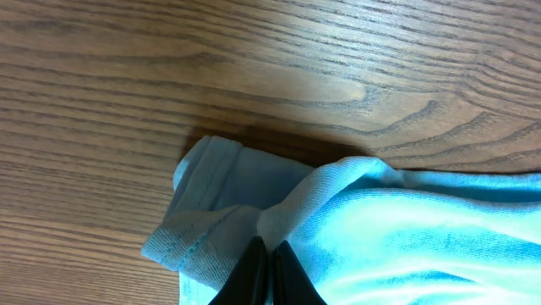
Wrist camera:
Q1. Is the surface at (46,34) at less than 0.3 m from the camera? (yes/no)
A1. yes

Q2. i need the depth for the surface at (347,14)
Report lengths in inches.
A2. 5.0 in

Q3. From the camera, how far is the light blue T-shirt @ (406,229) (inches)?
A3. 6.5 in

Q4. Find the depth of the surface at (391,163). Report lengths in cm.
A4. 16.0 cm

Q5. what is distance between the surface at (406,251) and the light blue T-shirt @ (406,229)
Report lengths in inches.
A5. 0.6 in

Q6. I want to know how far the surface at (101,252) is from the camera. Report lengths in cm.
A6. 18.7 cm

